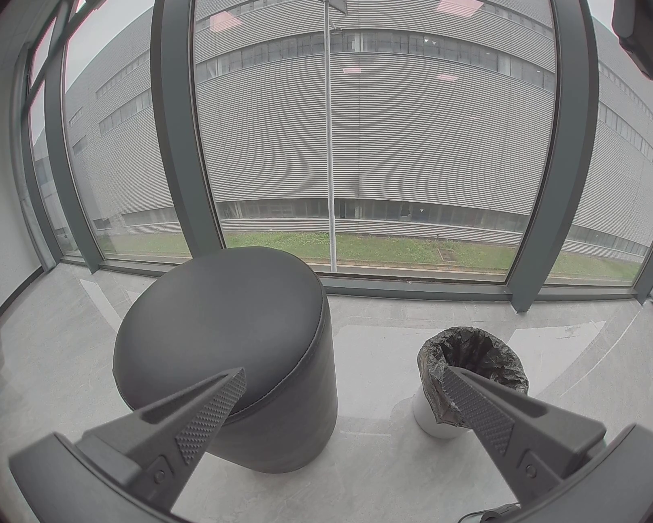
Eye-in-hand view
1. Compare the spot at column 452, row 360 with the spot at column 331, row 105: which one is closer to the camera? Answer in a sentence.
Between the spot at column 452, row 360 and the spot at column 331, row 105, the one closer to the camera is the spot at column 452, row 360.
2. Tell me how much more distant the spot at column 459, row 299 is than the spot at column 520, row 161. Use m. Round it. Answer in a sentence.
The distance from the camera to the spot at column 459, row 299 exceeds that to the spot at column 520, row 161 by 0.26 m.
3. Distance of the spot at column 452, row 360 relative to the spot at column 459, row 299 (m)? Round it. Answer in a sentence.
A straight line from the spot at column 459, row 299 to the spot at column 452, row 360 would be 0.50 m long.
4. Seen from the camera, which is farther off, the spot at column 446, row 184 or the spot at column 251, row 276? Answer in a sentence.
From the camera's viewpoint, the farther of the spot at column 446, row 184 and the spot at column 251, row 276 is the spot at column 446, row 184.
